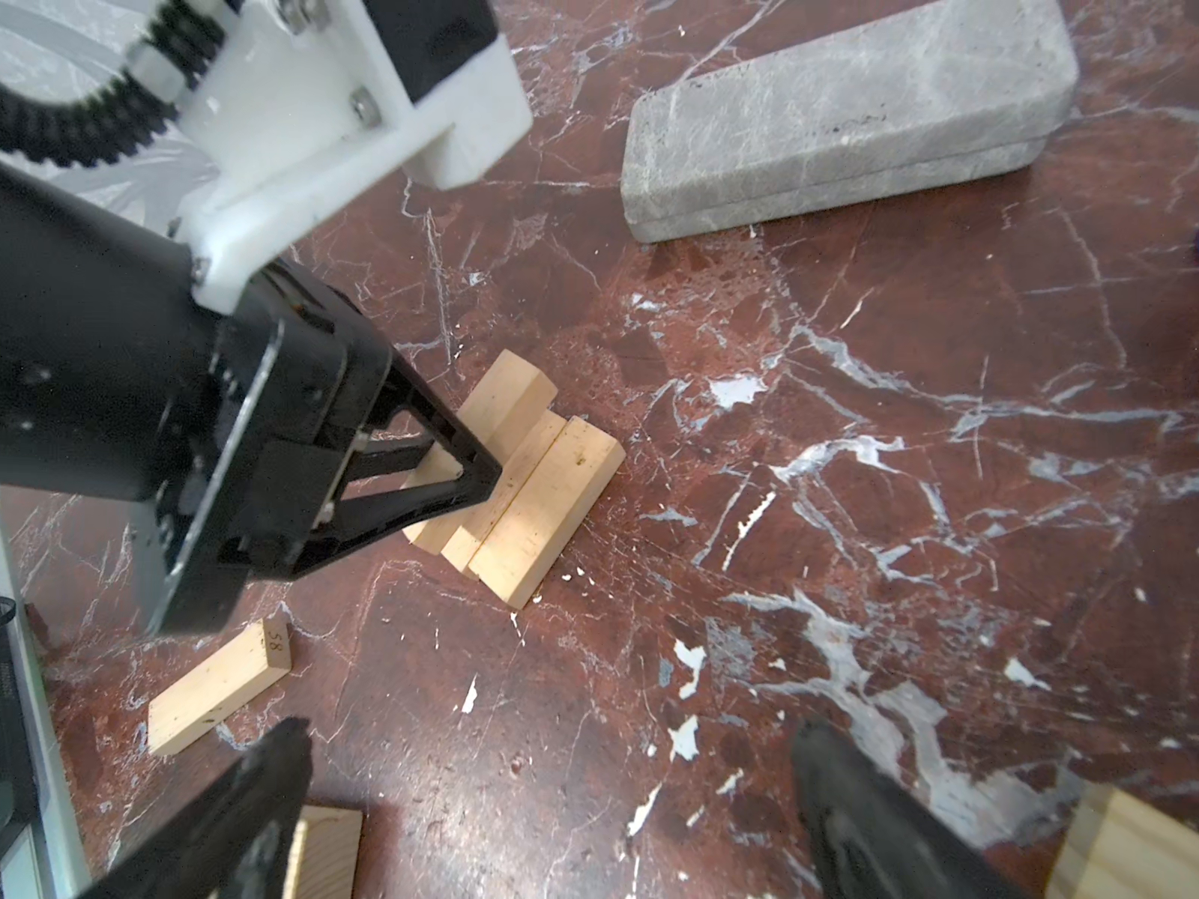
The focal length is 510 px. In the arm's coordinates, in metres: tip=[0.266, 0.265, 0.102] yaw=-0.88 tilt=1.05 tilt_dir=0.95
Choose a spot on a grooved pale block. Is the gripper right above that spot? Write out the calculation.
Grooved pale block: pixel (1131, 853)
Spot straight below the gripper: (656, 751)
Error right in the picture: about 0.106 m
Error up in the picture: about -0.020 m
Picture right, in the arm's axes = (cos(yaw), sin(yaw)) = (cos(-0.88), sin(-0.88)) = (0.637, -0.771)
Picture up, in the arm's axes = (-sin(yaw), cos(yaw)) = (0.771, 0.637)
Move = error right * picture right + error up * picture up = 0.106 * (0.637, -0.771) + (-0.020) * (0.771, 0.637) = (0.052, -0.094) m
New position = tip + move = (0.266, 0.265) + (0.052, -0.094) = (0.318, 0.171) m
Length of the move = sqrt(0.052^2 + (-0.094)^2) = 0.107 m
Lined up (within 0.02 m)? 0.107 >= 0.02, so no
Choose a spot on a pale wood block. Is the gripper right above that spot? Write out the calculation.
Pale wood block: pixel (476, 522)
Spot straight below the gripper: (656, 751)
Error right in the picture: about -0.064 m
Error up in the picture: about 0.081 m
Picture right, in the arm's axes = (cos(yaw), sin(yaw)) = (cos(-0.88), sin(-0.88)) = (0.637, -0.771)
Picture up, in the arm's axes = (-sin(yaw), cos(yaw)) = (0.771, 0.637)
Move = error right * picture right + error up * picture up = -0.064 * (0.637, -0.771) + 0.081 * (0.771, 0.637) = (0.022, 0.101) m
New position = tip + move = (0.266, 0.265) + (0.022, 0.101) = (0.288, 0.366) m
Length of the move = sqrt(0.022^2 + 0.101^2) = 0.103 m
Lined up (within 0.02 m)? 0.103 >= 0.02, so no
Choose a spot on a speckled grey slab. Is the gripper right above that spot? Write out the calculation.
Speckled grey slab: pixel (926, 98)
Spot straight below the gripper: (656, 751)
Error right in the picture: about 0.135 m
Error up in the picture: about 0.196 m
Picture right, in the arm's axes = (cos(yaw), sin(yaw)) = (cos(-0.88), sin(-0.88)) = (0.637, -0.771)
Picture up, in the arm's axes = (-sin(yaw), cos(yaw)) = (0.771, 0.637)
Move = error right * picture right + error up * picture up = 0.135 * (0.637, -0.771) + 0.196 * (0.771, 0.637) = (0.237, 0.021) m
New position = tip + move = (0.266, 0.265) + (0.237, 0.021) = (0.503, 0.286) m
Length of the move = sqrt(0.237^2 + 0.021^2) = 0.238 m
Lined up (within 0.02 m)? 0.238 >= 0.02, so no
